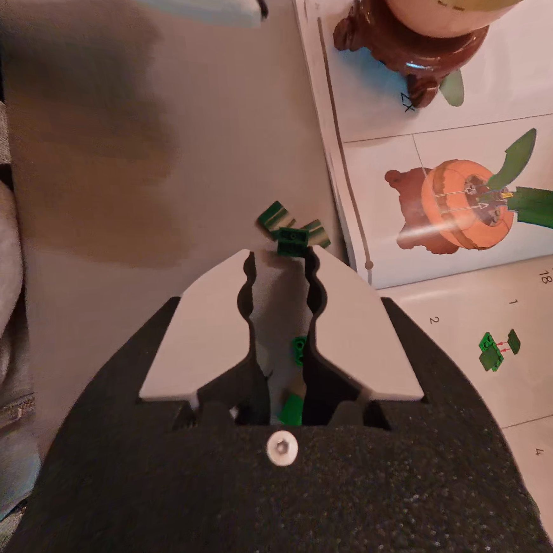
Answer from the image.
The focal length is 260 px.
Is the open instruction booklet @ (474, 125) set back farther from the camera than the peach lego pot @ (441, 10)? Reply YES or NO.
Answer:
YES
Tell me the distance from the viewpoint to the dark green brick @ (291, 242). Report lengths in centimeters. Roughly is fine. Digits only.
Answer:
14
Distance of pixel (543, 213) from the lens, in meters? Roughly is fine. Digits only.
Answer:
0.14
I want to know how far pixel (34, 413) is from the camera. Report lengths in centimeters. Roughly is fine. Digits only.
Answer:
15
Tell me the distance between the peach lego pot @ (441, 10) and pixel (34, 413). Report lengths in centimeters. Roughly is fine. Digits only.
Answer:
29
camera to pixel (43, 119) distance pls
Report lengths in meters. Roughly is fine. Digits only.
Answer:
0.15
